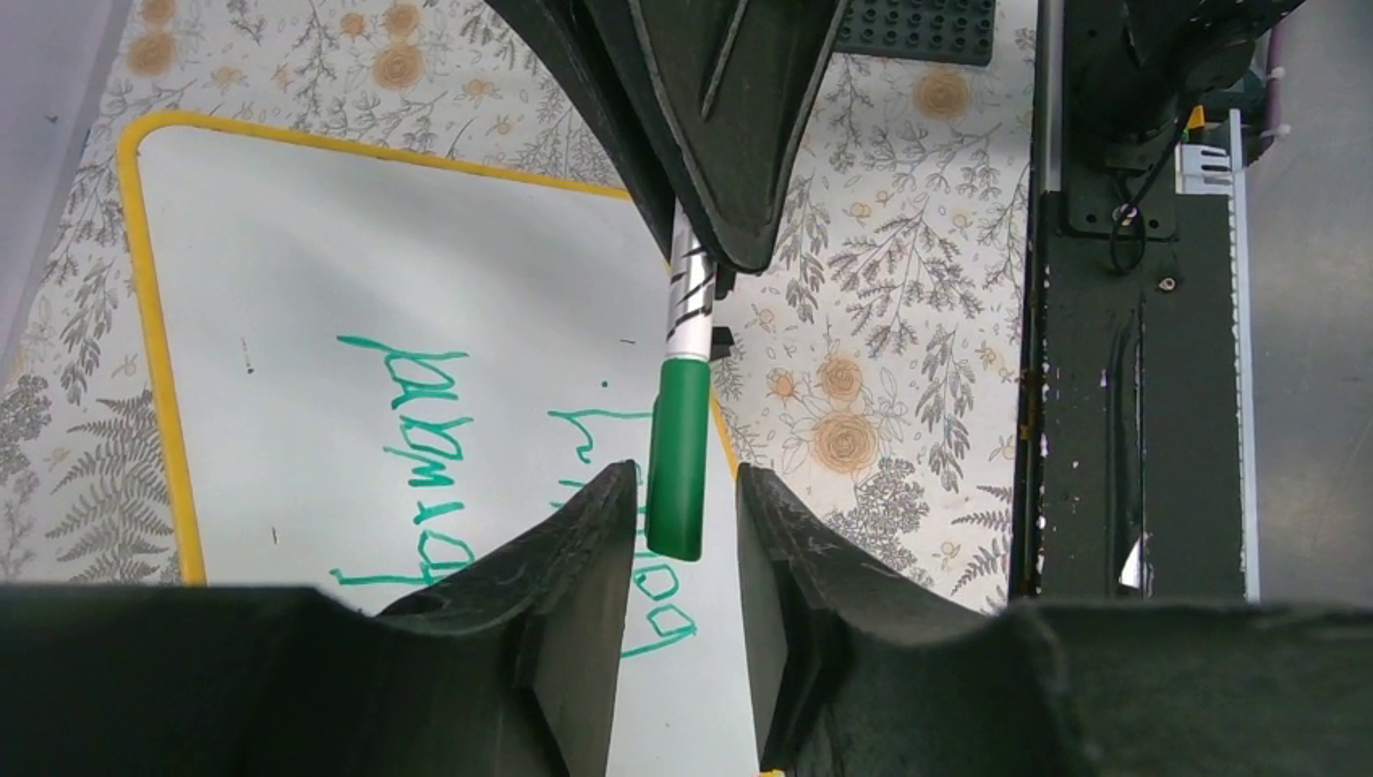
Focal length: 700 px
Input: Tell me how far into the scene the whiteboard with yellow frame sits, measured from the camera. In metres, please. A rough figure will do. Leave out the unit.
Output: 0.29
